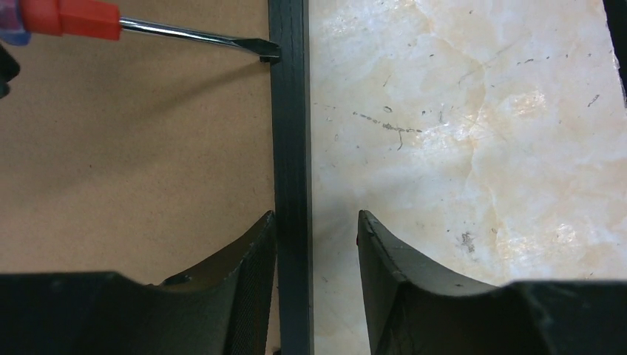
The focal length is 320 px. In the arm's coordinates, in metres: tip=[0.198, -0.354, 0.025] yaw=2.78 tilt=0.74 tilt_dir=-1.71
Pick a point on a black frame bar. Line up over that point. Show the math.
Black frame bar: pixel (296, 306)
Going straight down, the gripper lands at: (323, 212)
Error right in the image ≈ -0.012 m
Error up in the image ≈ -0.048 m
Image right, in the arm's axes = (cos(yaw), sin(yaw)) = (cos(2.78), sin(2.78)) = (-0.935, 0.354)
Image up, in the arm's axes = (-sin(yaw), cos(yaw)) = (-0.354, -0.935)
Move = error right × image right + error up × image up = -0.012 × (-0.935, 0.354) + (-0.048) × (-0.354, -0.935) = (0.028, 0.041) m
New position = tip + move = (0.198, -0.354) + (0.028, 0.041) = (0.226, -0.313) m
Length of the move = √(0.028² + 0.041²) = 0.050 m
Lined up before moving (within 0.02 m)? 0.050 ≥ 0.02, so no
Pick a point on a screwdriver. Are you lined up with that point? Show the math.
Screwdriver: pixel (58, 18)
Going straight down, the gripper lands at: (323, 212)
Error right in the image ≈ -0.061 m
Error up in the image ≈ 0.072 m
Image right, in the arm's axes = (cos(yaw), sin(yaw)) = (cos(2.78), sin(2.78)) = (-0.935, 0.354)
Image up, in the arm's axes = (-sin(yaw), cos(yaw)) = (-0.354, -0.935)
Move = error right × image right + error up × image up = -0.061 × (-0.935, 0.354) + 0.072 × (-0.354, -0.935) = (0.032, -0.089) m
New position = tip + move = (0.198, -0.354) + (0.032, -0.089) = (0.230, -0.443) m
Length of the move = √(0.032² + (-0.089)²) = 0.095 m
Lined up (within 0.02 m)? 0.095 ≥ 0.02, so no
